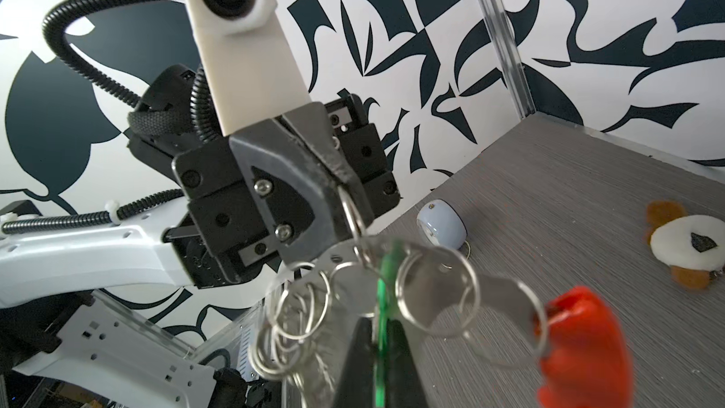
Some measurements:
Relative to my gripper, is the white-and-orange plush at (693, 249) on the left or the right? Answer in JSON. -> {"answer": "right"}
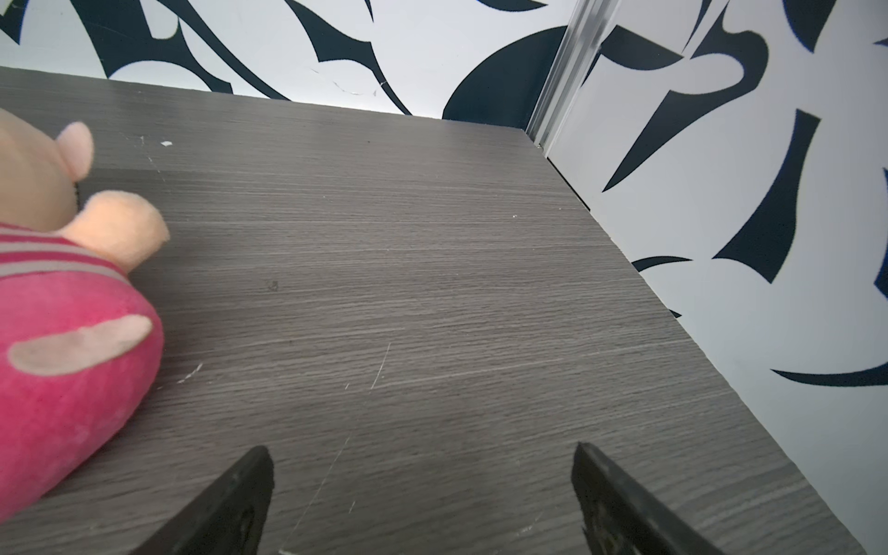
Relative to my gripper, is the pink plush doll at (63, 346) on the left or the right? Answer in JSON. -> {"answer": "left"}
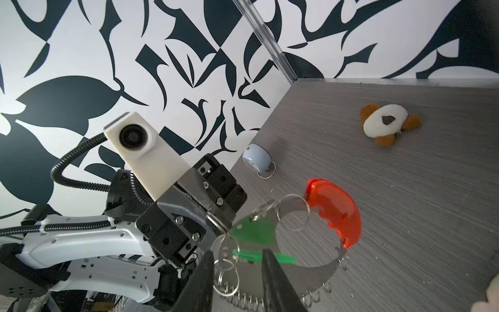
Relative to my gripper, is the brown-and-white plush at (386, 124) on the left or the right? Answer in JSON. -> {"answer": "right"}
